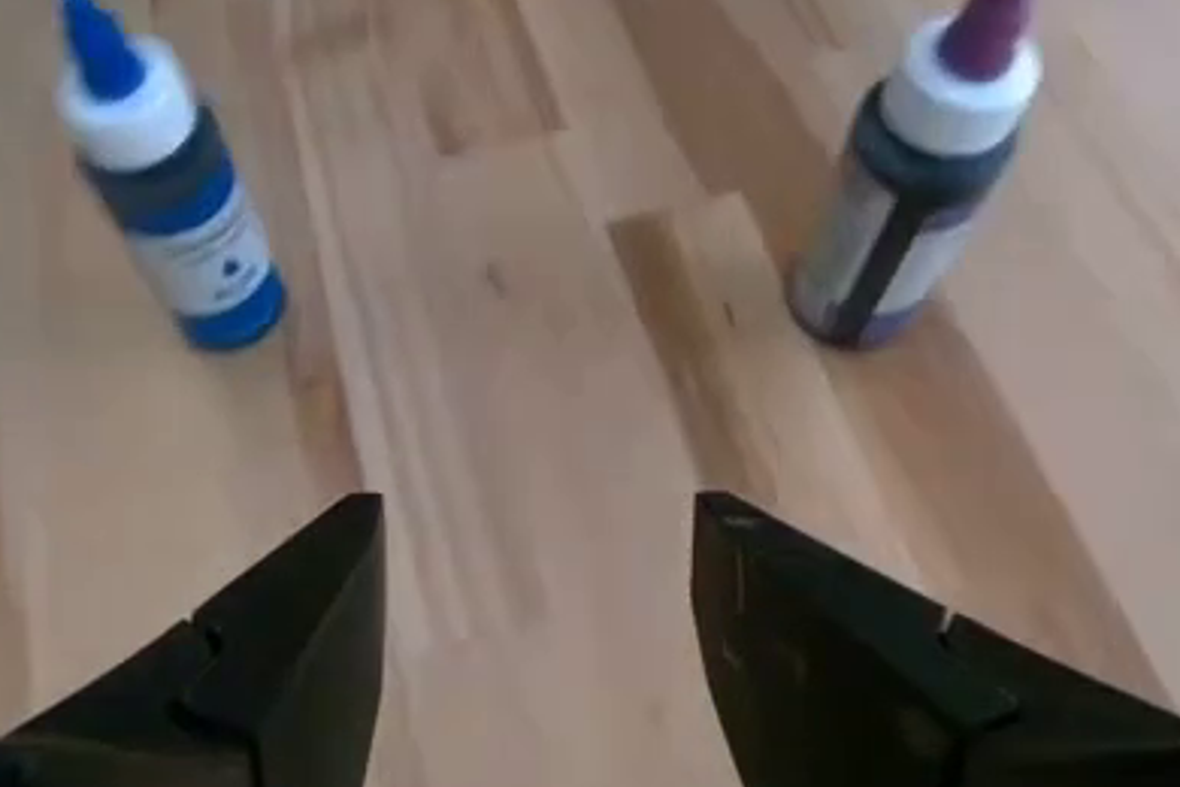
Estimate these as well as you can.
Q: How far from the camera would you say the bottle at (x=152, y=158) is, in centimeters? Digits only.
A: 22.1
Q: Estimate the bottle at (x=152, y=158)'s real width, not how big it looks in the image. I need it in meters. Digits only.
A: 0.031
